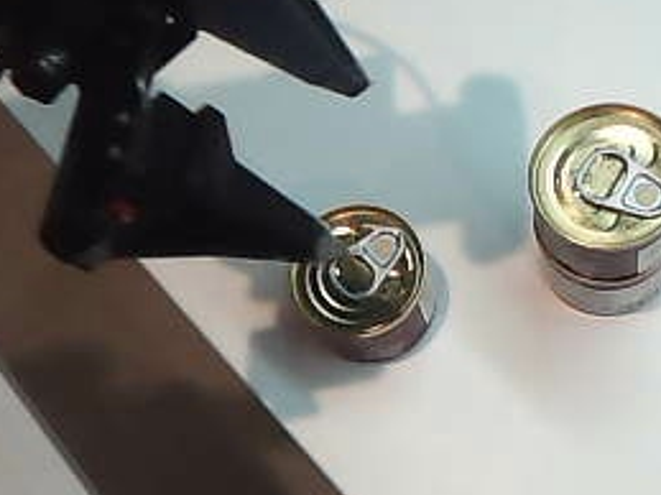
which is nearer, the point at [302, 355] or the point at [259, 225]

the point at [259, 225]

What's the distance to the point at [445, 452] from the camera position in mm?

443 millimeters

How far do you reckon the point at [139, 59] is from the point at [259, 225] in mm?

61 millimeters

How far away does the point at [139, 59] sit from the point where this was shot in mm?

337 millimeters

